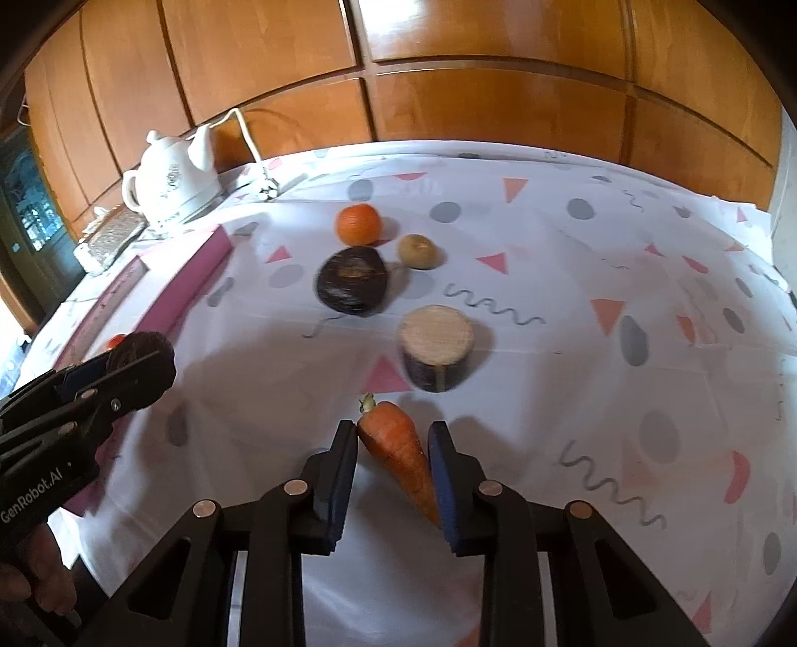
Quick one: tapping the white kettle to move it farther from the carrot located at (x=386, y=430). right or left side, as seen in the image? Right
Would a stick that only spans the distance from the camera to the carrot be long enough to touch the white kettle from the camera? No
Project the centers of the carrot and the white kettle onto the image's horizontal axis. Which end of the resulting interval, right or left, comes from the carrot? Right
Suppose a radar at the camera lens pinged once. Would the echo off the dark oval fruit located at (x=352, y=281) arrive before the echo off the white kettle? Yes
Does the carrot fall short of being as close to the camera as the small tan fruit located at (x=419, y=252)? No
